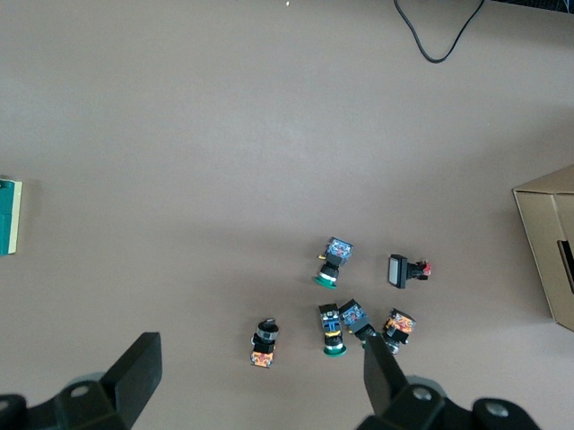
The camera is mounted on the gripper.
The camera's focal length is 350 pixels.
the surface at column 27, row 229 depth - 573 millimeters
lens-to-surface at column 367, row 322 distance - 566 millimeters
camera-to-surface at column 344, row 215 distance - 575 millimeters
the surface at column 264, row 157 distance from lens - 565 millimeters
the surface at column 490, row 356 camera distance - 602 millimeters
